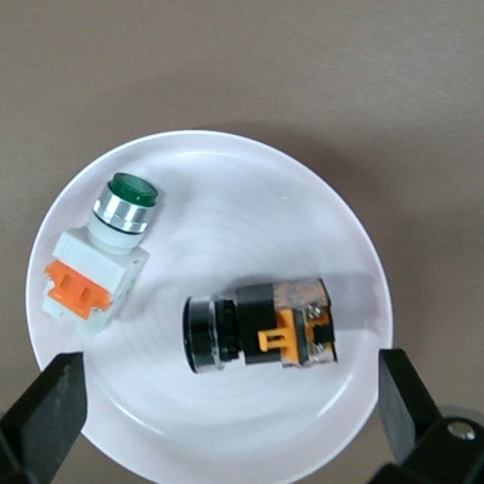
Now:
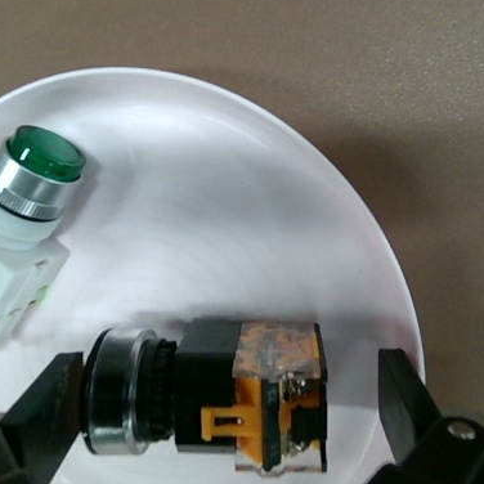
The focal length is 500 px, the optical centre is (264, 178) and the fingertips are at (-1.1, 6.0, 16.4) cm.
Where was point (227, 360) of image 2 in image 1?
[269, 303]
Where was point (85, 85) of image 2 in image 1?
[151, 144]
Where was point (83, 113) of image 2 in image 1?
[150, 161]
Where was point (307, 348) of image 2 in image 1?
[316, 291]
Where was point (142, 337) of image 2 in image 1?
[212, 299]
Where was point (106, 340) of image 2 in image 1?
[191, 303]
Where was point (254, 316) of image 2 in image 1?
[279, 278]
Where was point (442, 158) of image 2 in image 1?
[388, 162]
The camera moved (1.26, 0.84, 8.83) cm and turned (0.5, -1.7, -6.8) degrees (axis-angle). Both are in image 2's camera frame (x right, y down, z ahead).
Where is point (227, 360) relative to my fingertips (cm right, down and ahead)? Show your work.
In image 1: (269, 303)
Lens distortion: small
Without the rotation = (269, 303) rotated by (-0.5, 1.7, 6.8) degrees = (269, 308)
Shift in y = 308 - 360 = -52 px
Pixels from centre = 308 - 178 = 130 px
Depth = (focal length * move down - pixels from centre * move ahead) / shift = (500 * 0.84 - 130 * 8.83) / (-52) = (420 - 1147.9) / (-52) = -727.9 / (-52) = 14.0 cm
Right of the camera = (x - centre x) * depth / focal length = (227 - 264) * 14.0 / 500 = -1.0 cm
Down from the camera = (y - centre y) * depth / focal length = (360 - 178) * 14.0 / 500 = 5.1 cm
Offset = (right, down, depth) - fingertips = (-1.0, 5.1, 14.0) - (-1.1, 6.0, 16.4) = (0.1, -0.9, -2.4) cm
Between the fingers? maybe
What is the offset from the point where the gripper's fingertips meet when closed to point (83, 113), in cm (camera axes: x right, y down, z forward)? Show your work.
In image 1: (150, 161)
Lens distortion: small
Without the rotation = (150, 161) rotated by (-0.5, 1.7, 6.8) degrees = (168, 153)
Shift in x = 168 - 83 = 85 px
Pixels from centre = 168 - 264 = -96 px
Depth = (focal length * move right - pixels from centre * move ahead) / shift = (500 * 1.26 - (-96) * 8.83) / 85 = (630 - (-847.68)) / 85 = 1477.68 / 85 = 17.4 cm
Right of the camera = (x - centre x) * depth / focal length = (83 - 264) * 17.4 / 500 = -6.3 cm
Down from the camera = (y - centre y) * depth / focal length = (113 - 178) * 17.4 / 500 = -2.3 cm
Offset = (right, down, depth) - fingertips = (-6.3, -2.3, 17.4) - (-1.1, 6.0, 16.4) = (-5.2, -8.3, 1.0) cm
Between the fingers? no
